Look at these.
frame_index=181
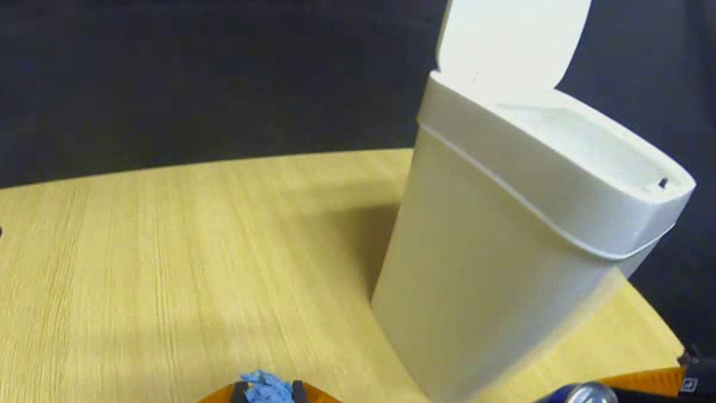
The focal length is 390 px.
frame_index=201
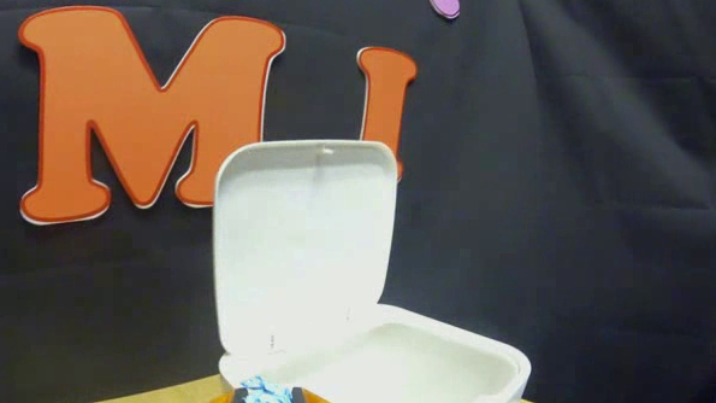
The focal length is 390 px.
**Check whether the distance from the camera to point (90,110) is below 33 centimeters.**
yes

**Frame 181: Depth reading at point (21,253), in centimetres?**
22.6

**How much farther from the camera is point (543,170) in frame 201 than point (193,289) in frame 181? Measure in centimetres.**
32.3

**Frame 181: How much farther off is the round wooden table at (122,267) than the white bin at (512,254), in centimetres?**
9.3

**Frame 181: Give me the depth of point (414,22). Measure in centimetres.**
36.9

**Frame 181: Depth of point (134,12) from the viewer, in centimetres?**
24.8

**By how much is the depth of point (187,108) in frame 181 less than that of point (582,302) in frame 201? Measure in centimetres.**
24.7

